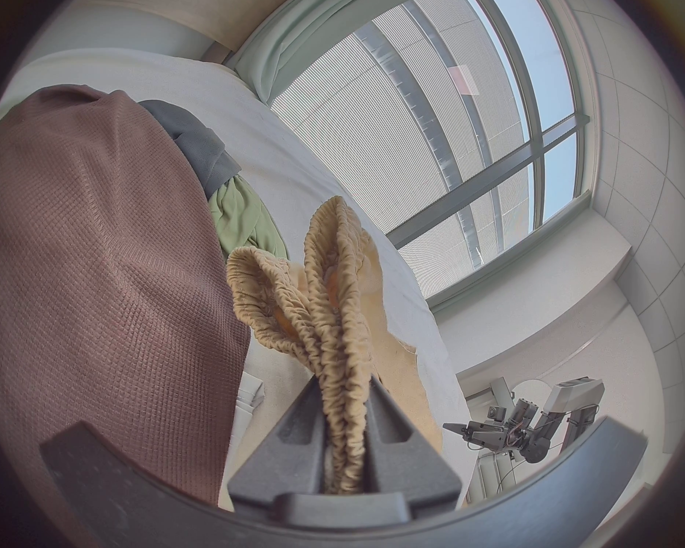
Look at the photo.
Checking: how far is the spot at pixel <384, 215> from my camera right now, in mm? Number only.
1437
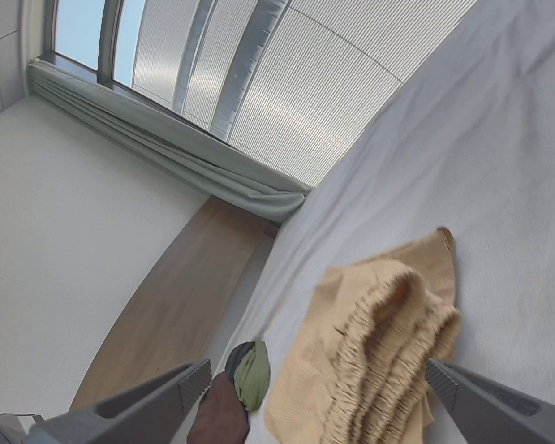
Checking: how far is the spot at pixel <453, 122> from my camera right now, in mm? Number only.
262
